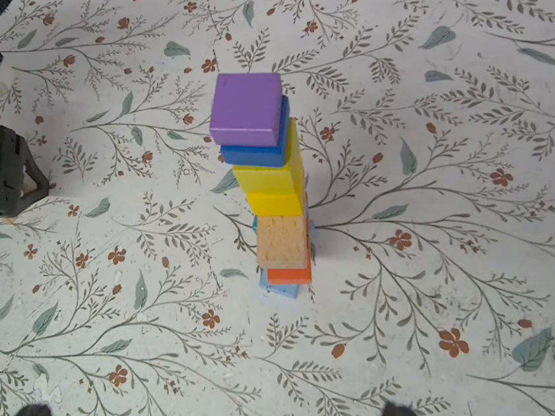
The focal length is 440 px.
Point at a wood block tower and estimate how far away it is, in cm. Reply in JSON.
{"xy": [254, 122], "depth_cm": 19.8}
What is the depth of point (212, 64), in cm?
45.9
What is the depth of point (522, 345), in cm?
30.5
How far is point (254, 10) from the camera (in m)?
0.47
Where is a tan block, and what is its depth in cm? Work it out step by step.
Pixel: (281, 230)
Opposite edges: (257, 242), (307, 241)
Span in the image = √((307 − 257)² + (242 − 241)²) = 50 px
Physical span ≈ 3.0 cm
Depth = focal length × physical span / span in the image = 440 × 3.0 / 50 = 26.4 cm
